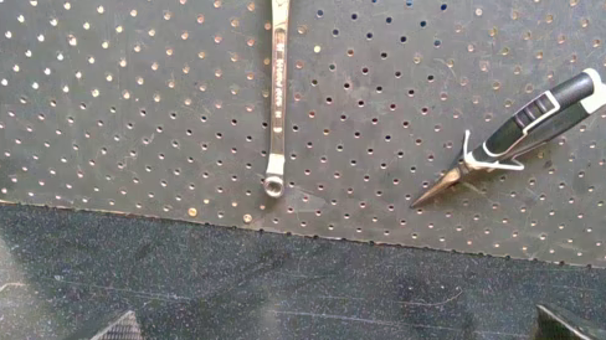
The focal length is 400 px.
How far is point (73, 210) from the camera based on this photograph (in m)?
0.398

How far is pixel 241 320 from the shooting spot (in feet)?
0.959

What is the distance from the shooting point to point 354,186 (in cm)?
35.7

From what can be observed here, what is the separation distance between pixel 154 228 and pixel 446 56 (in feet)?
0.966

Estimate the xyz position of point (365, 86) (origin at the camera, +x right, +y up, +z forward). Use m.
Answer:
(0.050, 0.066, 0.320)

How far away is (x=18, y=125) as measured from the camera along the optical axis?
1.209ft

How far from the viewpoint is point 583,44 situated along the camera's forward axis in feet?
0.949

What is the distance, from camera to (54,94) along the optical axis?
353 mm

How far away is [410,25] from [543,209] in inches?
7.88

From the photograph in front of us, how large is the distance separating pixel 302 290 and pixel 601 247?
0.279 meters

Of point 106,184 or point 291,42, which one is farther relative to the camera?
point 106,184

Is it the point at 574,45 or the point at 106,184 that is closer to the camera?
the point at 574,45

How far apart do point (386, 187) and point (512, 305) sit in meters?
0.140

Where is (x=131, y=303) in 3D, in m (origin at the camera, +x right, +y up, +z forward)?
(-0.127, -0.099, 0.302)

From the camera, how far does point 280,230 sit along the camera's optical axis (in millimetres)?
384

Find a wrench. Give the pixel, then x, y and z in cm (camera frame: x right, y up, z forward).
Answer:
[275,78], at (-2.1, 7.1, 31.9)

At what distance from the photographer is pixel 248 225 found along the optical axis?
385 mm

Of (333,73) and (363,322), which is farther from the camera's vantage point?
(333,73)
